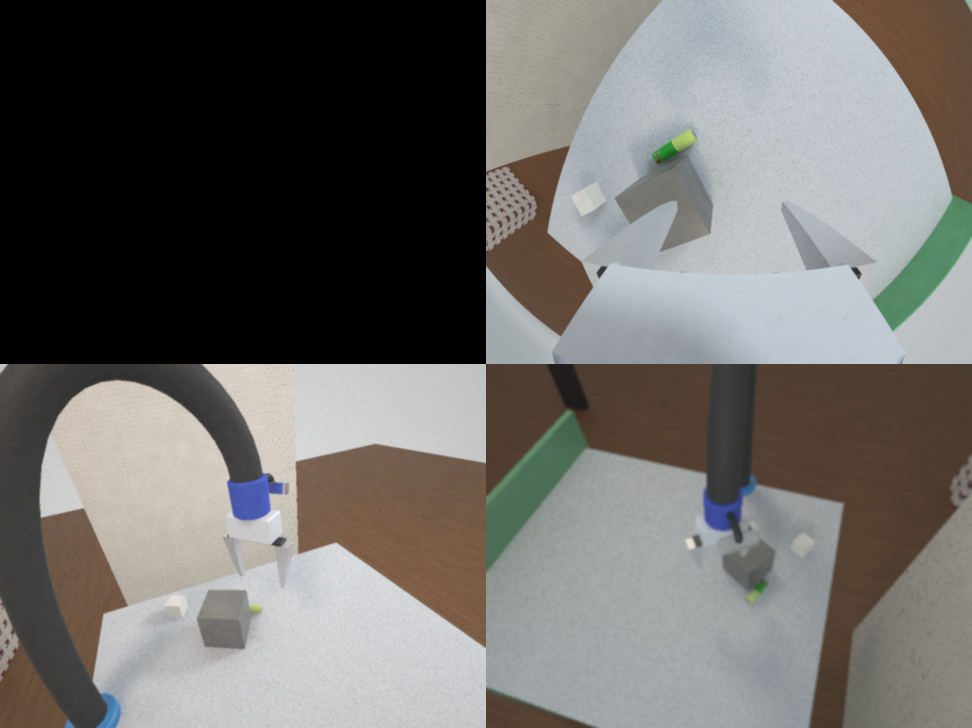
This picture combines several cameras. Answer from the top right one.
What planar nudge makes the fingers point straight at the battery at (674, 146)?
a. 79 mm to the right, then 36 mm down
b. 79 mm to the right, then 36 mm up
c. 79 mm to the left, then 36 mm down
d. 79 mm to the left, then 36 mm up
d.
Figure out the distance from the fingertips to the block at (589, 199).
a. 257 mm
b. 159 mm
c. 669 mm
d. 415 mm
a.
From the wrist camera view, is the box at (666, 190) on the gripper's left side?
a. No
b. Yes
b.
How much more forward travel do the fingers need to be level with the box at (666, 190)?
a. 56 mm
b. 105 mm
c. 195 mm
a.
